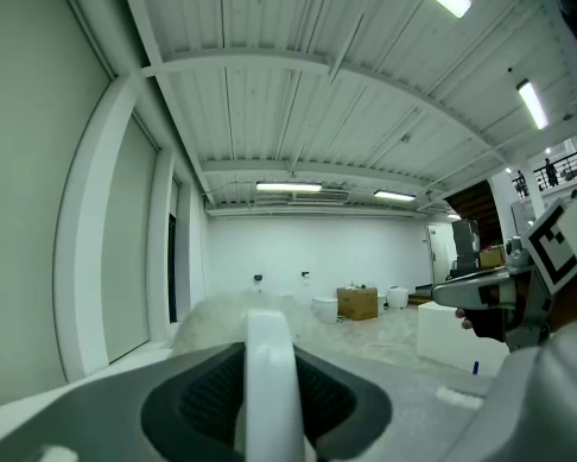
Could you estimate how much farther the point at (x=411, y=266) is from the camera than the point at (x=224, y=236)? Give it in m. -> About 0.94 meters
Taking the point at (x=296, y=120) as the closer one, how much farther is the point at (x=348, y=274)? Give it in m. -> About 2.05 meters
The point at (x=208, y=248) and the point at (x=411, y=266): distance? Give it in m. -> About 5.47 meters
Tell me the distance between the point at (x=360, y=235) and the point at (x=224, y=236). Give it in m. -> About 3.36 meters
